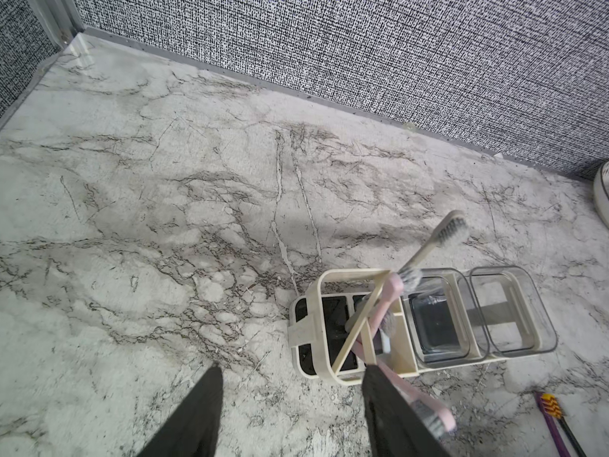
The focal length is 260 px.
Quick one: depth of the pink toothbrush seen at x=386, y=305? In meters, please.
0.193m
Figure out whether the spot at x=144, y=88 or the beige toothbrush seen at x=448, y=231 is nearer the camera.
the beige toothbrush seen at x=448, y=231
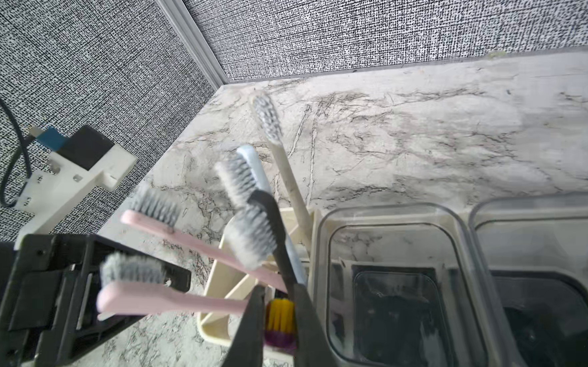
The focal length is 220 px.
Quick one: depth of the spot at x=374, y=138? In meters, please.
0.325m
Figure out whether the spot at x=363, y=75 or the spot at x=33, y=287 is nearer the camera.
the spot at x=33, y=287
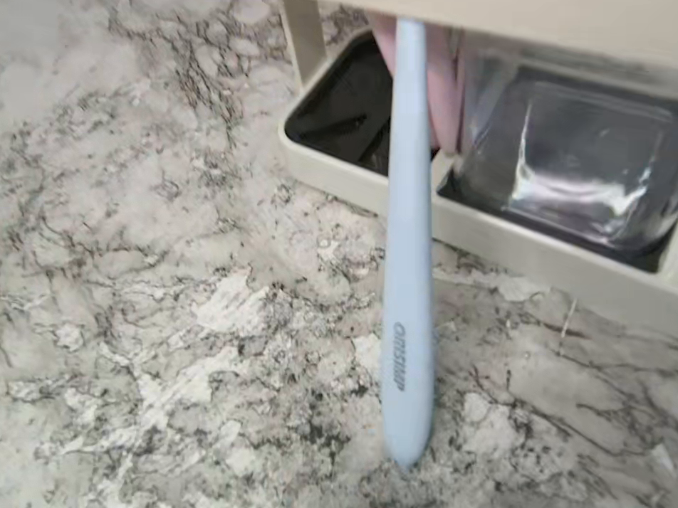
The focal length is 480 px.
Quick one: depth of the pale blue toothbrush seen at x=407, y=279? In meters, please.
0.127m
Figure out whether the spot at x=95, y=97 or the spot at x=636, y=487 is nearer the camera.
the spot at x=636, y=487
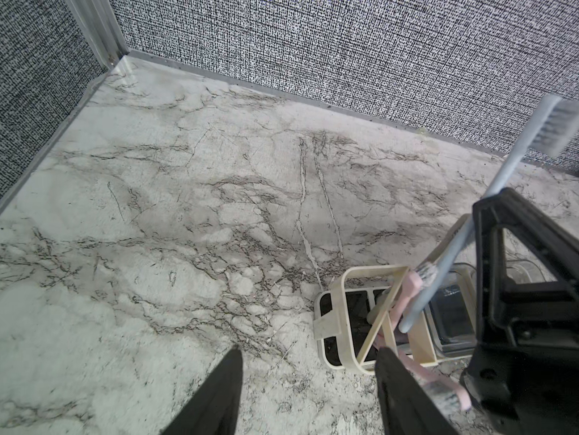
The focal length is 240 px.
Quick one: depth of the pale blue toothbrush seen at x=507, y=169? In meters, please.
0.118m
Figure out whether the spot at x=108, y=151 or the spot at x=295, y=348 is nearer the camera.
the spot at x=295, y=348
